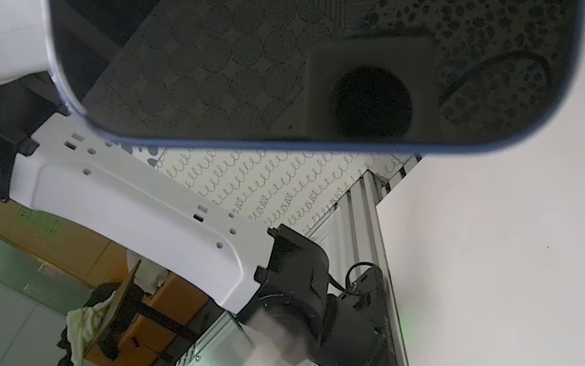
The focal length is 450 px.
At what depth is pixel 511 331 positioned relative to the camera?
0.329m

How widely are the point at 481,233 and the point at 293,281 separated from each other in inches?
7.33

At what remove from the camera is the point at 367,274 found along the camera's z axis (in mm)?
528

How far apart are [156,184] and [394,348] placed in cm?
26.1

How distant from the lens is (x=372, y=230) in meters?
0.609

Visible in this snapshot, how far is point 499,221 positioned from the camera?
1.347 feet

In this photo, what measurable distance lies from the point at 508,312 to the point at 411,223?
199 millimetres

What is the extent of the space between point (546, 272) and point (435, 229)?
0.520 ft

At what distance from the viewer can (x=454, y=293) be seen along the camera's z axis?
1.330 feet

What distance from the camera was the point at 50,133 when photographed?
0.334 metres

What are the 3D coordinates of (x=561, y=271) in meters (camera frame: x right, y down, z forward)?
(0.201, 0.062, 0.325)

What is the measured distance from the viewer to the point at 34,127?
0.332 meters

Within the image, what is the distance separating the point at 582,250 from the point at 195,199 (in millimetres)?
297

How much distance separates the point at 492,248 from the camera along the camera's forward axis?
0.397m

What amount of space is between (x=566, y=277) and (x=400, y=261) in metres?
0.205

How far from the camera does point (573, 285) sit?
12.16 inches

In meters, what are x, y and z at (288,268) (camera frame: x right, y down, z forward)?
(-0.003, 0.069, 0.384)

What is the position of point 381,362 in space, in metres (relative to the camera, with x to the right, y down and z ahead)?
(0.086, 0.161, 0.417)
